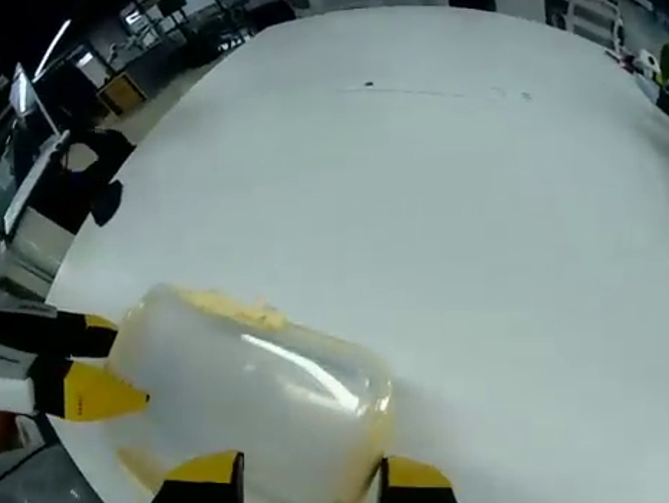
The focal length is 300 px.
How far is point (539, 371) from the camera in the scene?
0.15 meters

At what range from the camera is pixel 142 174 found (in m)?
0.44

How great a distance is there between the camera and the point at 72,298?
0.34 meters

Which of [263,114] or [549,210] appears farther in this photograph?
[263,114]

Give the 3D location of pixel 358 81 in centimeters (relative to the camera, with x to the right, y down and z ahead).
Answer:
(4.0, -25.0, 39.1)

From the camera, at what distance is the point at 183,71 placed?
308.8cm

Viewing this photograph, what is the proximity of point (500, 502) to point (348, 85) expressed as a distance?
0.48 meters

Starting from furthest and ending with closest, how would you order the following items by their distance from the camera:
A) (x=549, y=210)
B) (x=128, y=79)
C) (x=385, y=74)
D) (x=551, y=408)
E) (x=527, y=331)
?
(x=128, y=79) > (x=385, y=74) > (x=549, y=210) > (x=527, y=331) > (x=551, y=408)

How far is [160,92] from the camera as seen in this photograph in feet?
9.52

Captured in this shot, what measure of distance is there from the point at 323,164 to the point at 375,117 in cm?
9.5

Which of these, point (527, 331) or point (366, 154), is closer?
point (527, 331)

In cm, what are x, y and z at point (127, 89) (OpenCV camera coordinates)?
(-223.8, -201.2, 251.4)

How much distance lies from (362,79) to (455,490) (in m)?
0.47

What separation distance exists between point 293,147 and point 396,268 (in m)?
0.20

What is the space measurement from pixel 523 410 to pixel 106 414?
24.0cm

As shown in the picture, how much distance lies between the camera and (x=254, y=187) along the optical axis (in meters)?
0.32

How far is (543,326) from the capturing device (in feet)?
0.55

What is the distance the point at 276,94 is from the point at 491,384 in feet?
1.55

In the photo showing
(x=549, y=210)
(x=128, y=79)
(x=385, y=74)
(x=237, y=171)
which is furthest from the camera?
(x=128, y=79)

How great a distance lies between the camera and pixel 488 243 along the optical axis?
0.694 ft

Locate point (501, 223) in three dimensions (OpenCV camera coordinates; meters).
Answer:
(0.134, -0.028, 0.218)

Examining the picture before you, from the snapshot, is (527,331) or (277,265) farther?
(277,265)

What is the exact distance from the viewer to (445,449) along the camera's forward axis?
145 mm
